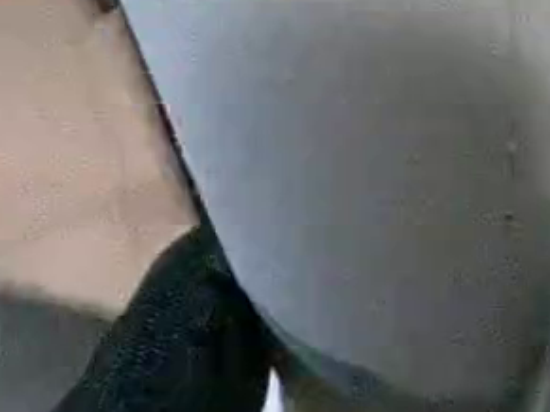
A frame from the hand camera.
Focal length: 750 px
[request] What's the depth of the surface at [155, 392] in this frame?
[reply] 0.072 meters
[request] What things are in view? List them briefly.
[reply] Large grey surface, dark rounded object, beige surface
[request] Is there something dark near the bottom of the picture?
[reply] Yes, there is a dark rounded shape near the bottom.
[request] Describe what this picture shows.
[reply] A blurry close-up shows a large smooth grey surface with a curved lower edge, a dark rounded shape at the bottom, and a beige surface on the left.
[request] From where this photo was taken, how far away is the point near [371, 50]?
[reply] 0.055 meters
[request] What's the distance to the surface at [350, 2] from the camera position?
[reply] 0.052 meters
